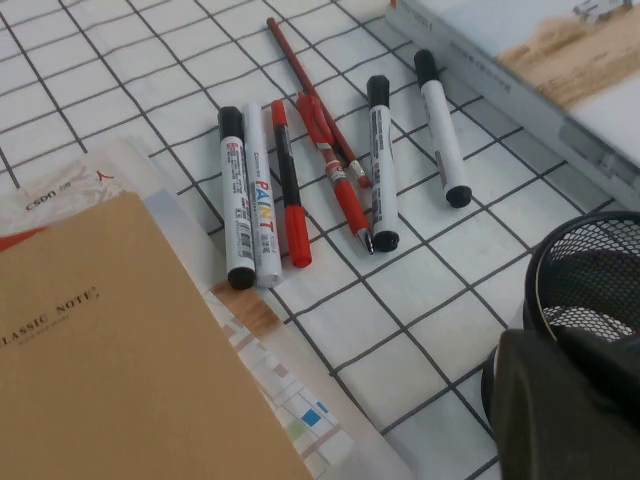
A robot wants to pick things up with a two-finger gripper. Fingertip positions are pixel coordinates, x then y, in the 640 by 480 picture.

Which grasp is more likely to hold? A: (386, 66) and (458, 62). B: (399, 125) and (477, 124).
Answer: B

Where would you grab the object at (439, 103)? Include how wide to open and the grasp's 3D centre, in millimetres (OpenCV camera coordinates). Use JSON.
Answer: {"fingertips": [[411, 128], [465, 125]], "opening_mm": 37, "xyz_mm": [86, -84, 419]}

